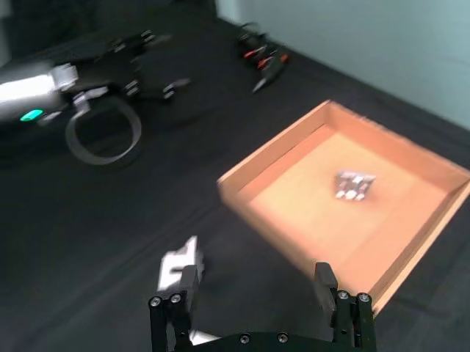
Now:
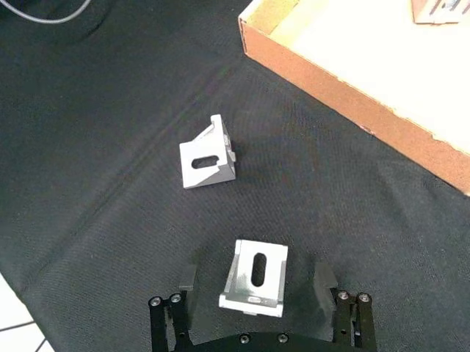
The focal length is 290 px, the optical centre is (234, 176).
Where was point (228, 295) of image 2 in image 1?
out of view
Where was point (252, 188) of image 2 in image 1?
[209, 297]
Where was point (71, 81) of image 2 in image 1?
[97, 199]
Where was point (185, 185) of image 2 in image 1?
[160, 288]
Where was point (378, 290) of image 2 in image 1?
out of view
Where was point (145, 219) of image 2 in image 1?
[123, 311]
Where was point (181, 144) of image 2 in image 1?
[163, 256]
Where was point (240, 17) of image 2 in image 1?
[219, 179]
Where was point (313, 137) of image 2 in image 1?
[258, 265]
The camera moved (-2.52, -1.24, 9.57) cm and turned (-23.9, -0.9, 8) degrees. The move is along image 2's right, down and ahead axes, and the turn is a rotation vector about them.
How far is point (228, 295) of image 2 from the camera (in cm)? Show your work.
Same point in image 1: out of view, so can't triangulate
Depth by eye ≈ 16.5 cm
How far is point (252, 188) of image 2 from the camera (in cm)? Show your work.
Same point in image 1: (209, 297)
Lens distortion: small
Corrected for the turn = (209, 297) rotated by (23.9, 0.9, -8) degrees = (223, 172)
Shift in x = 223 - 252 = -29 px
Pixels from centre = 223 - 234 = -11 px
Depth = (focal length · move right - pixels from centre · move ahead) / shift = (290 · (-2.52) - (-11) · 9.57) / (-29) = (-730.8 - (-105.27)) / (-29) = -625.53 / (-29) = 21.6 cm
